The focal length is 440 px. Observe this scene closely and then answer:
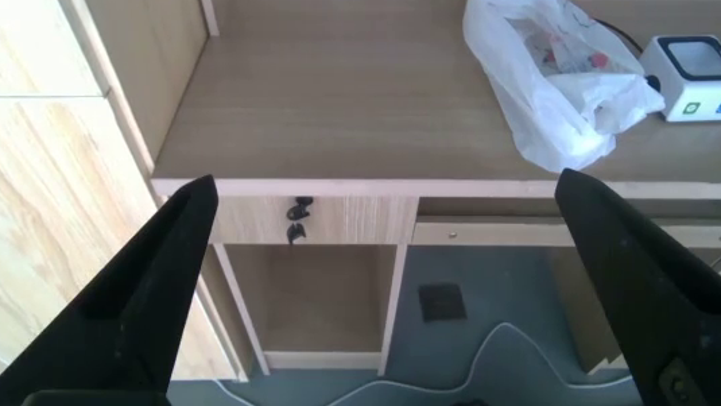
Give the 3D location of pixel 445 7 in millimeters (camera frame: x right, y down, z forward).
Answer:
(151, -346, 796)

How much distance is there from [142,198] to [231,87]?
205 mm

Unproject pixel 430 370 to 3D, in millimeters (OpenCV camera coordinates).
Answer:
(170, 408, 1072)

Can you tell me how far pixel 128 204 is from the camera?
53.3cm

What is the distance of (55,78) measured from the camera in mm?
403

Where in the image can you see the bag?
[546, 64]

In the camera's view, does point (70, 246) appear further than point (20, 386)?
Yes

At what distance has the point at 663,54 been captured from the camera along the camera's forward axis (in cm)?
60.9

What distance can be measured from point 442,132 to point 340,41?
258 millimetres

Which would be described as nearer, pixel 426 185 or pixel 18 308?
pixel 426 185

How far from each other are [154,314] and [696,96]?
27.81 inches

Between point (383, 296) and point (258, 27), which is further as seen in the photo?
point (383, 296)

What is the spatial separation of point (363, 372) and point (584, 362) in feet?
1.78

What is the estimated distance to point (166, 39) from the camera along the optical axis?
1.789 ft

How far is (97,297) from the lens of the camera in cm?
8.2

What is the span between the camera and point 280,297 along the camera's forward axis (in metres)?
1.04

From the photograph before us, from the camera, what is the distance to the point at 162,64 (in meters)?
0.54

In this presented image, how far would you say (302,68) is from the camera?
0.66 m
